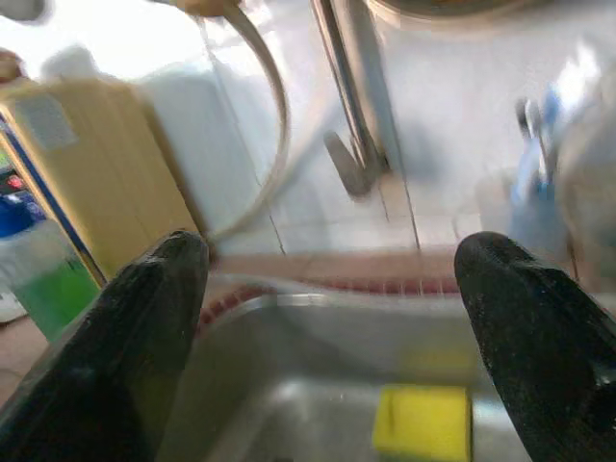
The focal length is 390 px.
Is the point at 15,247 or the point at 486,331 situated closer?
the point at 486,331

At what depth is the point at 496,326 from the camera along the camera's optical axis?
0.270ft

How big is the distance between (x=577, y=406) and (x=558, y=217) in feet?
0.98

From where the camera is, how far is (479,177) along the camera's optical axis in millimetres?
384

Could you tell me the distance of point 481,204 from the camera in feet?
1.15

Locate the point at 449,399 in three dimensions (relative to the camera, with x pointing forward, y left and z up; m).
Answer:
(0.398, -0.144, -0.178)

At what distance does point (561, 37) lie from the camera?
1.001 ft

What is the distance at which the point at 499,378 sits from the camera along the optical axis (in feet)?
0.27

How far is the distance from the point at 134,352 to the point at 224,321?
42.1cm

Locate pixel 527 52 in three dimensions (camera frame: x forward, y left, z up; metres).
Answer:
(0.319, -0.180, 0.144)

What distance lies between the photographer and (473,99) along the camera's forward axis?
353mm

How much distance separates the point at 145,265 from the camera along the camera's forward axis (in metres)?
0.08

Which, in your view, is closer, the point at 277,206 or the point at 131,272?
the point at 131,272

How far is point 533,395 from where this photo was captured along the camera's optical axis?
0.07 m

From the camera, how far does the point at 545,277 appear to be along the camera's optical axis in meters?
0.07

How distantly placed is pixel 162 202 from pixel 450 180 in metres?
0.36

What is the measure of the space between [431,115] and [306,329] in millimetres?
274

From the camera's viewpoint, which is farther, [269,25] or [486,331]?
[269,25]

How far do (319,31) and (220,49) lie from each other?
0.13 metres

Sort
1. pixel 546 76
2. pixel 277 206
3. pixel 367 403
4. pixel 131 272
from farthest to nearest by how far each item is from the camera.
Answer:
pixel 277 206
pixel 367 403
pixel 546 76
pixel 131 272

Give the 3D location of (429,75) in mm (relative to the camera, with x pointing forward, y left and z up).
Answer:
(360, -112, 140)

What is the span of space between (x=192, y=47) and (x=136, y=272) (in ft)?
1.50

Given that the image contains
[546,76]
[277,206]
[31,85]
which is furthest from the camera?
[277,206]
